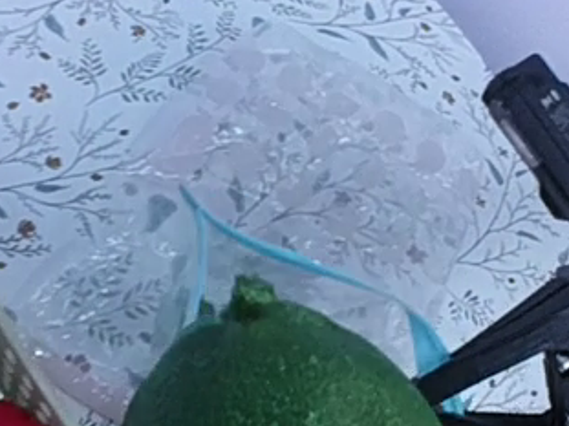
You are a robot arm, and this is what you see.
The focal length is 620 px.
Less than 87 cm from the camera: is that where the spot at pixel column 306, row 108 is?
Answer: yes
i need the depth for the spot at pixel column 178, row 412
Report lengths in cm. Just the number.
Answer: 8.2
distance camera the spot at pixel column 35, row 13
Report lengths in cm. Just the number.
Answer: 45.4
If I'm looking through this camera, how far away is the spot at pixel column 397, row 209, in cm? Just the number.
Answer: 50.7
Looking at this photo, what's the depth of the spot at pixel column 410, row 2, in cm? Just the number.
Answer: 68.3
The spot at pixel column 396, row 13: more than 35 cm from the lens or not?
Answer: yes
